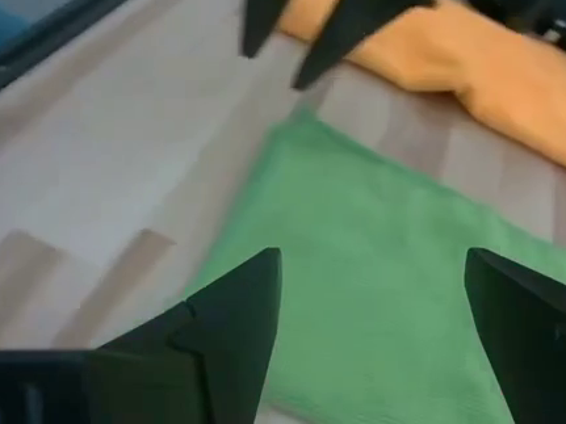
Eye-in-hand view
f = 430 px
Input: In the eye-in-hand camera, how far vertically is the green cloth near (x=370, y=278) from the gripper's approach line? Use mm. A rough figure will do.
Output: Go 66 mm down.
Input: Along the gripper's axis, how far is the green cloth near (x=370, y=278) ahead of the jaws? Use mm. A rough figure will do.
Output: The green cloth near (x=370, y=278): 94 mm.
